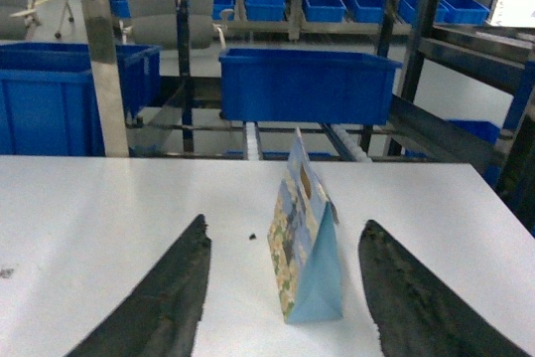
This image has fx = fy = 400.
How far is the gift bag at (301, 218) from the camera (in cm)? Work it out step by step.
Actual size ≈ 17.6 cm
Endpoints: (295, 139), (309, 320)
Size in the image = √((309 - 295)² + (320 - 139)²) = 182 px
Depth = focal length × actual size / size in the image = 400 × 17.6 / 182 = 38.7 cm
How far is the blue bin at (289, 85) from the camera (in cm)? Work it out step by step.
Actual size ≈ 44.0 cm
Endpoints: (222, 83), (391, 89)
Size in the image = √((391 - 222)² + (89 - 83)²) = 169 px
Depth = focal length × actual size / size in the image = 400 × 44.0 / 169 = 104.1 cm
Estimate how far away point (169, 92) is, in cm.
127.4
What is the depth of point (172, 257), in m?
0.081
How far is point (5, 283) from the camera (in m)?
0.417
